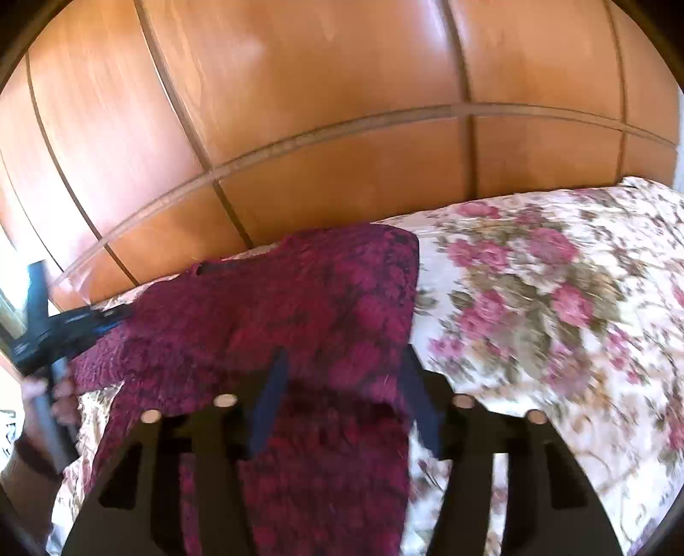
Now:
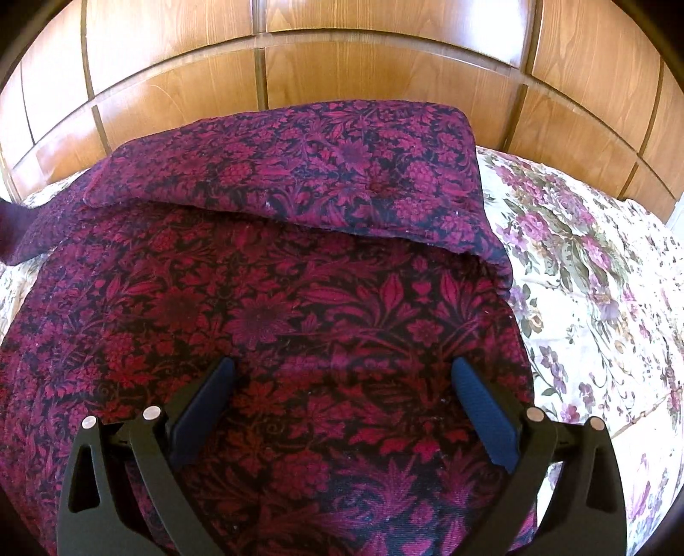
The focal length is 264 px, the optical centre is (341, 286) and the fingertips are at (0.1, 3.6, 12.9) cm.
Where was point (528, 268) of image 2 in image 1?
[456, 381]
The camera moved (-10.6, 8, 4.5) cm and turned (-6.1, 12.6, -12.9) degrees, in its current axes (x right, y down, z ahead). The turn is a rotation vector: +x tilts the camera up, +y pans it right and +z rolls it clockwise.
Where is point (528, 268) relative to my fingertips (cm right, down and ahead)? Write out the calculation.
In image 1: (456, 381)
Lens distortion: too large to triangulate
Estimated depth ≈ 15.8 cm
Right of the camera ≈ 13.7 cm
Down from the camera ≈ -1.3 cm
Offset = (right, down, depth) − fingertips = (13.7, -1.3, 15.8) − (0.1, 3.6, 12.9) = (13.6, -4.9, 2.9) cm
Between the fingers? no
